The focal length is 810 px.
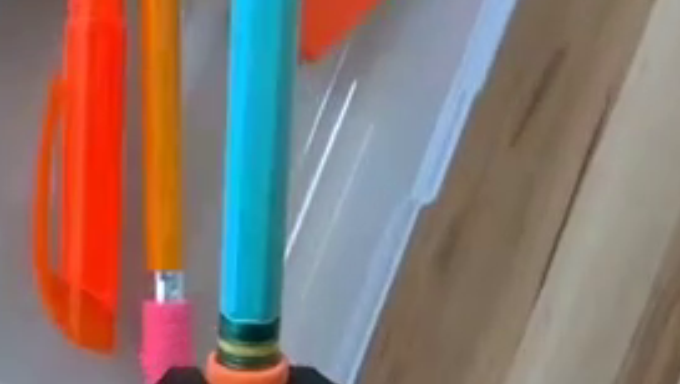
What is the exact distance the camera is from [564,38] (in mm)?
209

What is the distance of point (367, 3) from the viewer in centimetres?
17.6

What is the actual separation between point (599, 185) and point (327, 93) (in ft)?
0.238

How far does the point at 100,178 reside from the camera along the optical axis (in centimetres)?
14.3

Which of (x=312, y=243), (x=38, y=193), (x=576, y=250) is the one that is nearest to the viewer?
(x=38, y=193)

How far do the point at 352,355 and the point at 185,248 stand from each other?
4.4 centimetres

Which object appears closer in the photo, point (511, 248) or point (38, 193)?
point (38, 193)

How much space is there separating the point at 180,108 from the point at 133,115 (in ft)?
0.044

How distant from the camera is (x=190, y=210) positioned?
6.60 inches

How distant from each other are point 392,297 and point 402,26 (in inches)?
2.39

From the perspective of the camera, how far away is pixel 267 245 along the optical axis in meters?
0.090

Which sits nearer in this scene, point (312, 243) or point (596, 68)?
point (312, 243)

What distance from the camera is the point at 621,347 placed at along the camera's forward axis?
0.683ft

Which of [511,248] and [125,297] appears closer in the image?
[125,297]

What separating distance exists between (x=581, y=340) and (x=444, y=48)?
7.7 centimetres

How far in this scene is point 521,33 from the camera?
204 millimetres

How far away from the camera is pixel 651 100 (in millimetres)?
217

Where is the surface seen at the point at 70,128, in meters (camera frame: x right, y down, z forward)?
(-0.049, -0.012, 0.143)

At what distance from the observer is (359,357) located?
18.0 centimetres

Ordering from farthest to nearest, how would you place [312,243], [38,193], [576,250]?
[576,250] > [312,243] > [38,193]

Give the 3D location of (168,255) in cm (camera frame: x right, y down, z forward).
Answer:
(-3.2, 1.2, 15.0)

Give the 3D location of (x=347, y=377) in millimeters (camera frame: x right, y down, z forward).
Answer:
(1, 41, 179)

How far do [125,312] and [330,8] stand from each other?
2.95 inches
